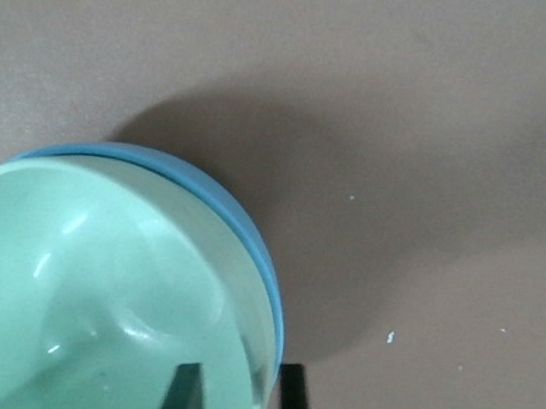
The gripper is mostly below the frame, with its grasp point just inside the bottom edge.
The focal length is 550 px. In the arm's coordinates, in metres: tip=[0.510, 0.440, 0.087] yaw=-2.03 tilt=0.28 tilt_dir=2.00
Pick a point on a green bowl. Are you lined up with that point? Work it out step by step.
Green bowl: at (87, 305)
Going straight down, the gripper lands at: (281, 270)
Error right in the picture ≈ -0.079 m
Error up in the picture ≈ -0.009 m
Picture right, in the arm's axes = (cos(yaw), sin(yaw)) = (cos(-2.03), sin(-2.03)) = (-0.443, -0.896)
Picture up, in the arm's axes = (-sin(yaw), cos(yaw)) = (0.896, -0.443)
Move = error right × picture right + error up × picture up = -0.079 × (-0.443, -0.896) + (-0.009) × (0.896, -0.443) = (0.027, 0.075) m
Goal = tip + move = (0.510, 0.440) + (0.027, 0.075) = (0.537, 0.515) m
Length of the move = √(0.027² + 0.075²) = 0.080 m
Lined up (within 0.02 m)? 0.080 ≥ 0.02, so no
